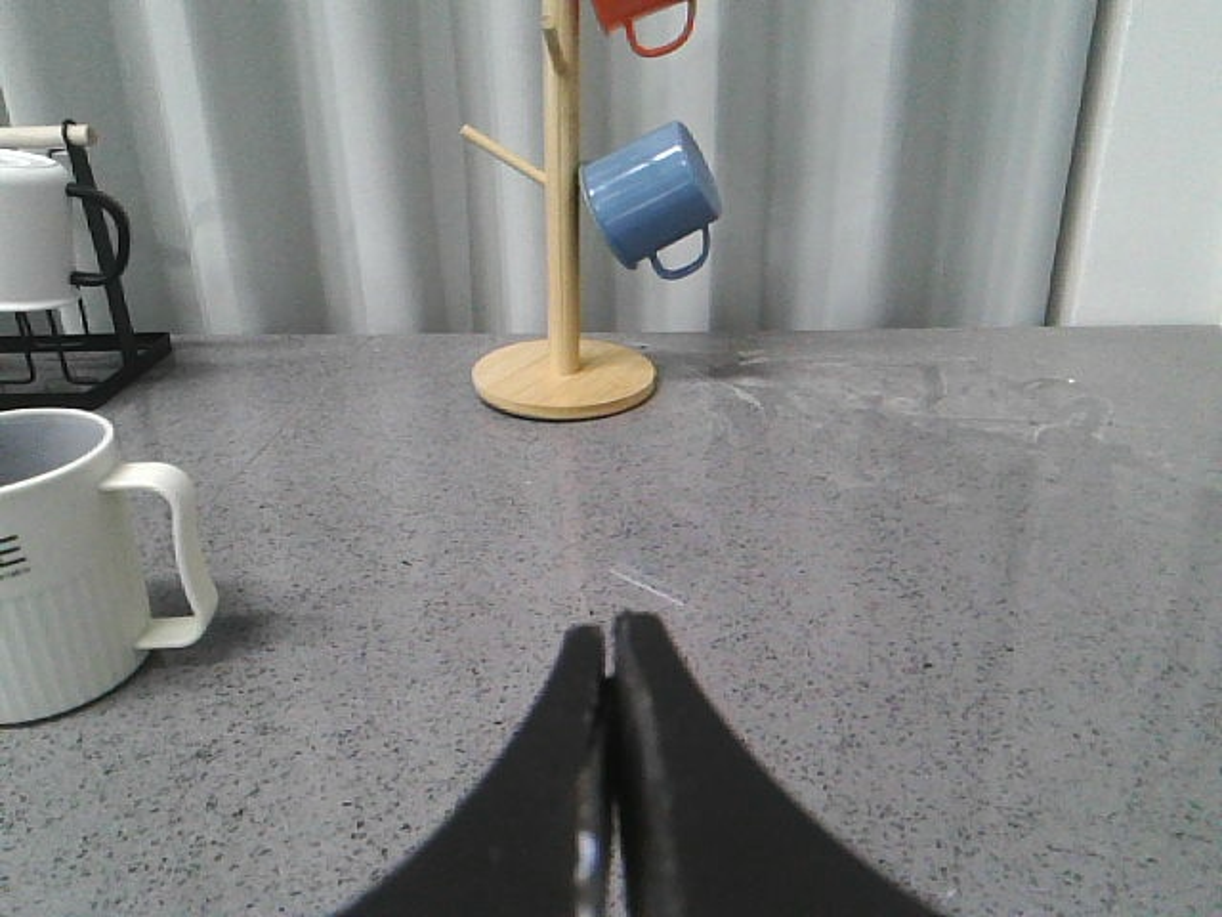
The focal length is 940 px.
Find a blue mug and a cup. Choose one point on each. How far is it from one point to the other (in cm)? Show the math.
Blue mug: pixel (652, 195), depth ≈ 55.1 cm
Cup: pixel (79, 629), depth ≈ 34.5 cm
Offset across the image ≈ 30.4 cm
Depth offset = 55.1 - 34.5 = 20.6 cm
Total distance = sqrt(offset across the image^2 + depth offset^2) = sqrt(30.4^2 + 20.6^2) = 36.7 cm
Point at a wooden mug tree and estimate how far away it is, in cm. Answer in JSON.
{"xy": [566, 377], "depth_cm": 63.4}
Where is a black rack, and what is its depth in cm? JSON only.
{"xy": [96, 362], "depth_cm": 70.6}
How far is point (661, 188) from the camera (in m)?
0.55
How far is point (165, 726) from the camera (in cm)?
34.5
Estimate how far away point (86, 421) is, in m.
0.37
